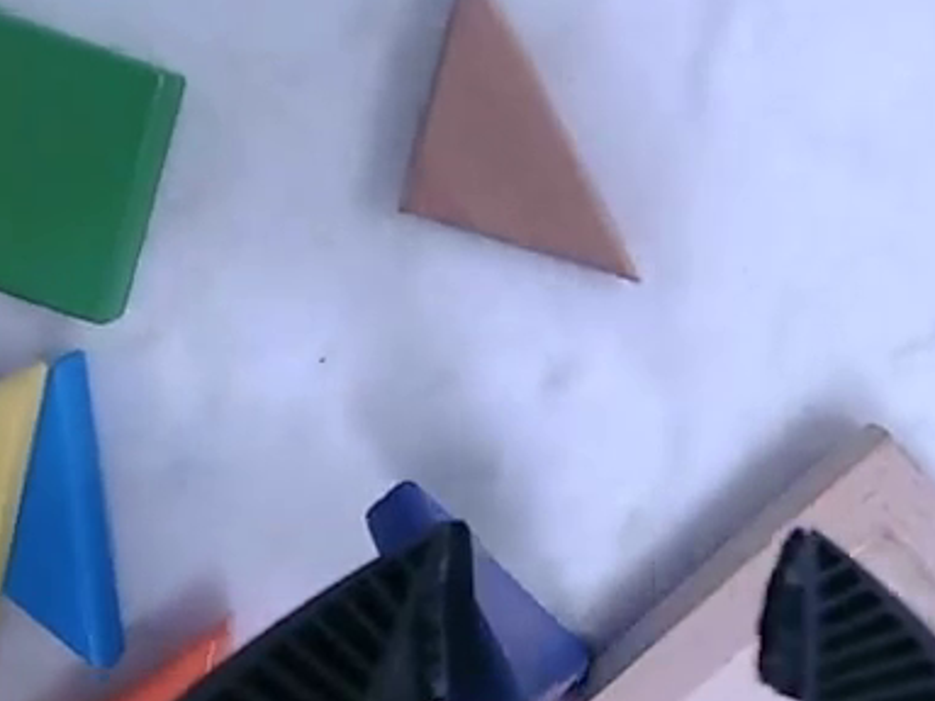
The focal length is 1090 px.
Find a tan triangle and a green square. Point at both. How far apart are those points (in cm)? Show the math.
Tan triangle: pixel (502, 147), depth: about 14.2 cm
Green square: pixel (18, 152), depth: about 14.1 cm
Gap across the image: about 6.2 cm
Depth gap = 14.2 - 14.1 = 0.1 cm
Total distance = sqrt(gap across the image^2 + depth gap^2) = sqrt(6.2^2 + 0.1^2) = 6.2 cm
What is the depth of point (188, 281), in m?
0.15
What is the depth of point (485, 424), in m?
0.16
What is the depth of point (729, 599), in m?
0.16
